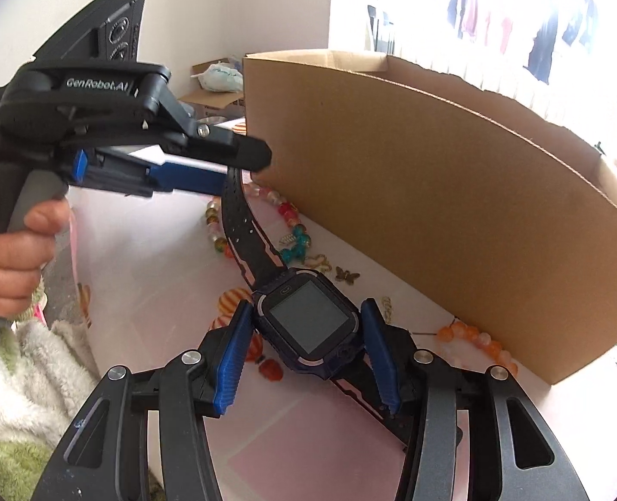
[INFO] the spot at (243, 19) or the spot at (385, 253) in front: spot at (385, 253)
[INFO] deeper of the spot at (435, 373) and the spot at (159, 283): spot at (159, 283)
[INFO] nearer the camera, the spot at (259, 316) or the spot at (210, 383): spot at (210, 383)
